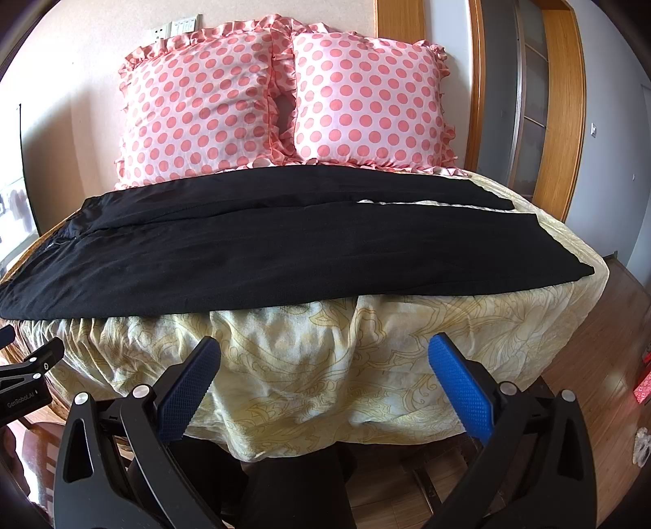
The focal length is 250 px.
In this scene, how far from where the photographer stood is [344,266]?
0.179m

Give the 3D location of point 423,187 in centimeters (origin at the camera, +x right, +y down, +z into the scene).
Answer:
(17.1, -13.4, 40.0)

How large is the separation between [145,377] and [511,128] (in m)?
1.900

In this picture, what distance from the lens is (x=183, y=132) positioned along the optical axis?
45.6 cm

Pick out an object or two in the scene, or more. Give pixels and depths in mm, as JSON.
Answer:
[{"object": "black pants", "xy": [244, 252], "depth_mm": 215}, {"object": "bed", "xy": [326, 367], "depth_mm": 150}]

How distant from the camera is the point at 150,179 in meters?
0.482

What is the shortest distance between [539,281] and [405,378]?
0.562 ft

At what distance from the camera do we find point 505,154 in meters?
1.197

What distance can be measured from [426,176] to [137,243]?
52.4 cm

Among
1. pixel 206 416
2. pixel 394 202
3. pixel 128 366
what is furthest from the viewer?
pixel 394 202

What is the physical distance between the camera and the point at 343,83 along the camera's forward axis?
0.451 m

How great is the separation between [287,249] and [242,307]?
0.263 ft

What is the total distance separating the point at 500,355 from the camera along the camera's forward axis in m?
0.190

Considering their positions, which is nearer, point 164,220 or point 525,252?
point 525,252

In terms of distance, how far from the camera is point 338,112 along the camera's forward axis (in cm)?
48.0

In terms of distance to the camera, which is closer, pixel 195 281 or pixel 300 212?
pixel 195 281

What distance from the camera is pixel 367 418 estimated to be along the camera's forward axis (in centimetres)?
22.8

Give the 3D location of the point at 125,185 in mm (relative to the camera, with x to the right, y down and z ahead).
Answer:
(-537, -211, 488)
